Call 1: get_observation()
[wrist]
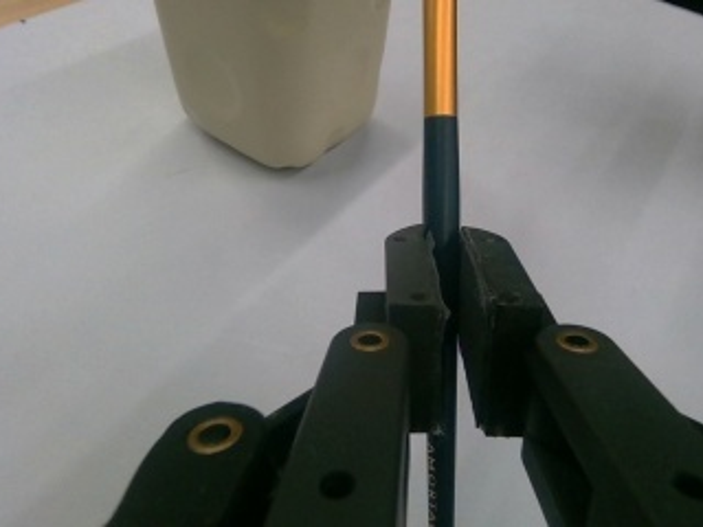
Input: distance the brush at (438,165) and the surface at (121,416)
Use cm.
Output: My estimate is 13.8 cm.
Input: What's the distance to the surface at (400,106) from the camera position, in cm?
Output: The camera is 28.6 cm from the surface at (400,106).
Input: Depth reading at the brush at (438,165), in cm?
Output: It's roughly 8.9 cm from the lens.
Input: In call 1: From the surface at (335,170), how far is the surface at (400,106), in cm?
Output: That's roughly 7.2 cm.
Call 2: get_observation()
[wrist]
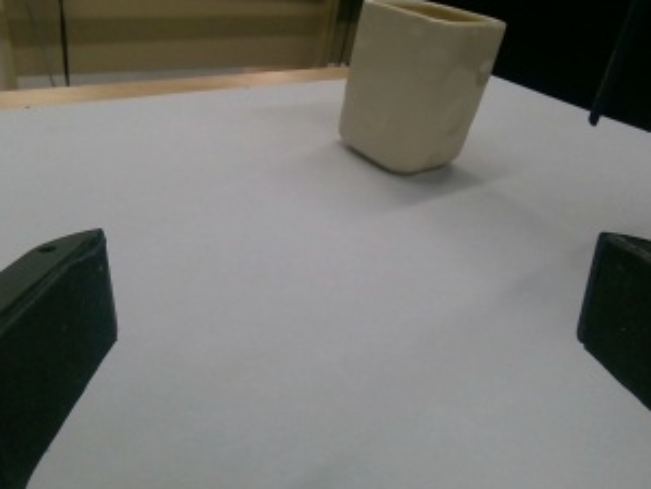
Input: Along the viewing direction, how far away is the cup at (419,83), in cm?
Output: Its depth is about 31.3 cm.
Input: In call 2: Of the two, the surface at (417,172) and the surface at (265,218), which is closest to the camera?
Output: It's the surface at (265,218).
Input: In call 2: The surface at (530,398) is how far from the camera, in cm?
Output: Looks like 20.4 cm.
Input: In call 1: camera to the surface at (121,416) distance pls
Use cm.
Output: Roughly 16.5 cm from the viewpoint.
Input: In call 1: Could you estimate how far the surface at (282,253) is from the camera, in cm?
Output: Roughly 21.2 cm.
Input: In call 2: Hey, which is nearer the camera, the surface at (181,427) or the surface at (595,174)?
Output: It looks like the surface at (181,427) is nearer.
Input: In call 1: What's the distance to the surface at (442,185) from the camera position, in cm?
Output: The camera is 8.9 cm from the surface at (442,185).
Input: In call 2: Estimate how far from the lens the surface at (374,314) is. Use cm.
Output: 22.8 cm, roughly.
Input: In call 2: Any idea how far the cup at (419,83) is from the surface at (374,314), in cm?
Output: About 16.8 cm.
